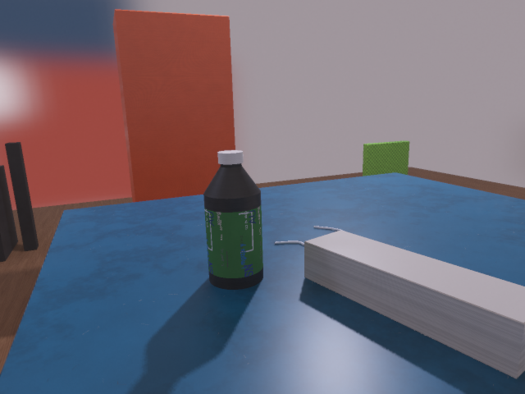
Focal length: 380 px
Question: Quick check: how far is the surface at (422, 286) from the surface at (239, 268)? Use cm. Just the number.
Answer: 20

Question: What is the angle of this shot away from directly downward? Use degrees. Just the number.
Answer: 77

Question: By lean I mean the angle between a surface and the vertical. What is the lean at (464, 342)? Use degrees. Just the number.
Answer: 0

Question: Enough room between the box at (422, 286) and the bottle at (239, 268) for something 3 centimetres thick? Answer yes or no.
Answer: yes

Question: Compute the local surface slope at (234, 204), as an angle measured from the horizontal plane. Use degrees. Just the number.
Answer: 90

